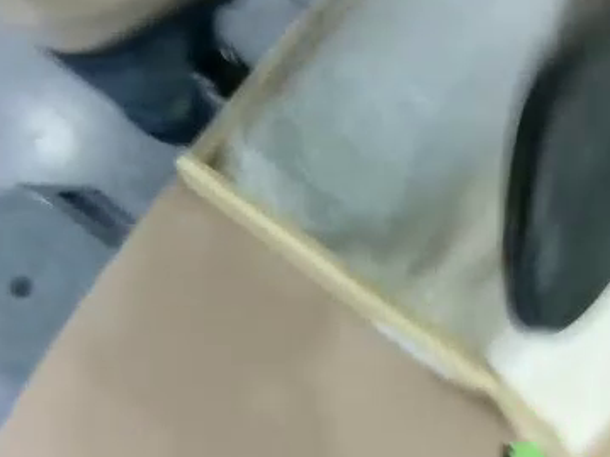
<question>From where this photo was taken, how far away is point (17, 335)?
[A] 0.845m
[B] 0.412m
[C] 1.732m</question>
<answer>A</answer>
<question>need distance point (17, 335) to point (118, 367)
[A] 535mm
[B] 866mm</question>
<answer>A</answer>
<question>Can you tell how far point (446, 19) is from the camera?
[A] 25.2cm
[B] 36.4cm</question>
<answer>B</answer>
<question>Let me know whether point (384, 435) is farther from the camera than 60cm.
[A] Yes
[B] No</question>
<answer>B</answer>
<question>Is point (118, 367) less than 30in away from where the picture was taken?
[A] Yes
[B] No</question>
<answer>A</answer>
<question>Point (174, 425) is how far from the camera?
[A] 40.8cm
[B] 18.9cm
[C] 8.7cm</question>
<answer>A</answer>
